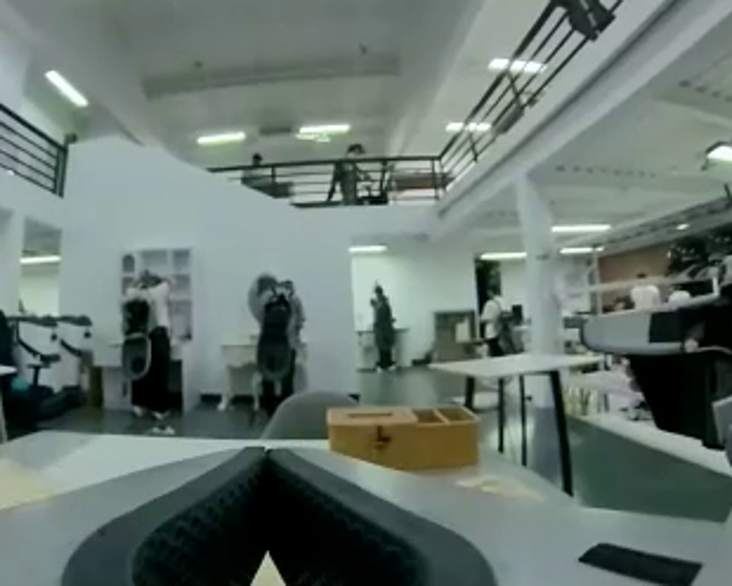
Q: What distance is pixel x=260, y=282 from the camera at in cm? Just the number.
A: 407
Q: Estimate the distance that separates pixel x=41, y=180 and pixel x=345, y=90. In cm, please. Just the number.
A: 630
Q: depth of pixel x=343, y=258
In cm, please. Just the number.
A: 435
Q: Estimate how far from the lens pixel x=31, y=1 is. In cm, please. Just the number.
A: 247
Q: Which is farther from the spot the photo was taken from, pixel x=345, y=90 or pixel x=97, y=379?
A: pixel x=345, y=90
